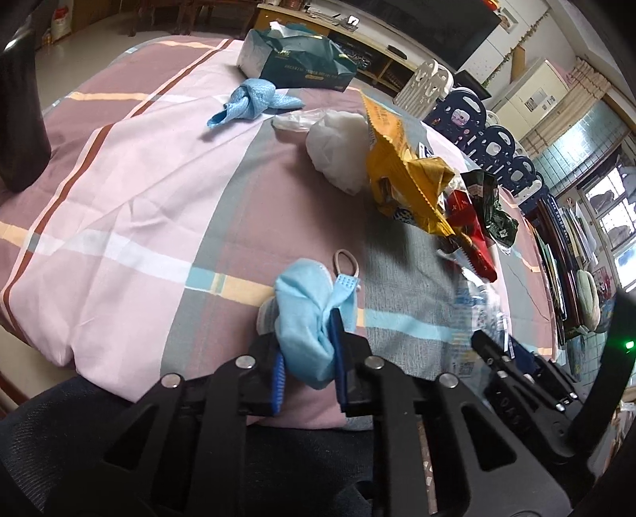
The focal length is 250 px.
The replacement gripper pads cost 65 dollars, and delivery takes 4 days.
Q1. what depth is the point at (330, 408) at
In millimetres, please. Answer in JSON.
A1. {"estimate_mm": 134}

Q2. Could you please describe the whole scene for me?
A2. A plaid cloth in pink, grey and cream covers a surface, with crumpled wrappers, a white bundle, a knotted blue item and a dark green packet lying on it. A black two-jawed gripper reaches in from the bottom and holds something light blue. Behind it is a room with dark blue patterned chairs, shelves, a screen and a bright window.

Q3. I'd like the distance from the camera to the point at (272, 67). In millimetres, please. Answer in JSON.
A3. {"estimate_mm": 237}

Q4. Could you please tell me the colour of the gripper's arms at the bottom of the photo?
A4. Mostly black

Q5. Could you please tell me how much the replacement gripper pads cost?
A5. 65 dollars

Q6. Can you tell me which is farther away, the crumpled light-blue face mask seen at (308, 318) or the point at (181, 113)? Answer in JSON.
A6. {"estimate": "point at (181, 113)"}

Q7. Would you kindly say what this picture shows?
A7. A black gripper is holding a crumpled light-blue item over a plaid cloth with several wrappers and other small items on it.

